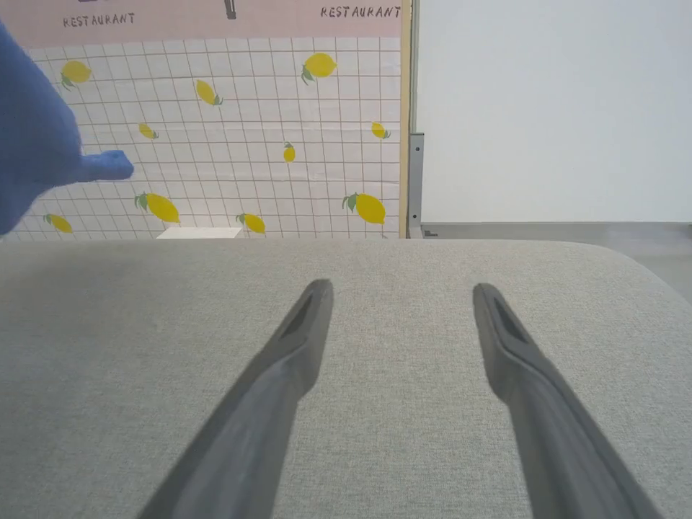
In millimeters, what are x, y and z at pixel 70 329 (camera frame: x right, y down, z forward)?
(-258, 66, 360)

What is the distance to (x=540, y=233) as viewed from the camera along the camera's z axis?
112.5 cm

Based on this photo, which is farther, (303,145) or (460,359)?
(303,145)

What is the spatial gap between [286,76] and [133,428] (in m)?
0.798

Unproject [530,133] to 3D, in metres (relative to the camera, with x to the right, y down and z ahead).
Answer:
(0.540, -0.369, 0.975)

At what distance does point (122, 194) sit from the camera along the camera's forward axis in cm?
105.6

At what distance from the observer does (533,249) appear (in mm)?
451

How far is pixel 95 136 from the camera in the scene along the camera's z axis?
0.976m

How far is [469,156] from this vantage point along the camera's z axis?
3.395ft

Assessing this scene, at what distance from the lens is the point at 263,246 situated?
0.488 m

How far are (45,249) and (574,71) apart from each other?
1191 mm

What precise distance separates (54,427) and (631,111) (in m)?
1.316

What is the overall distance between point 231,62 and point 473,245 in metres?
0.723

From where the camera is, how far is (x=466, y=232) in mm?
1169

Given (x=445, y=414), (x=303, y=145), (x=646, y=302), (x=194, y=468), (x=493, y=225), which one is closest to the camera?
(x=194, y=468)

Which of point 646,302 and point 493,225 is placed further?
point 493,225

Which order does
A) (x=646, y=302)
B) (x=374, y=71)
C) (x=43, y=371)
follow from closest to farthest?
1. (x=43, y=371)
2. (x=646, y=302)
3. (x=374, y=71)

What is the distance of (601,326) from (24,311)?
0.580 metres

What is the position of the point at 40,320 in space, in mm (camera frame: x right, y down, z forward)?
(-298, 60, 374)

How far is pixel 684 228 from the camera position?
1.135 m

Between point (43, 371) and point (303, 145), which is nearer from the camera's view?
point (43, 371)

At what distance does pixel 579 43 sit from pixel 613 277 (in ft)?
2.608

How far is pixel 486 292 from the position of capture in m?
0.096
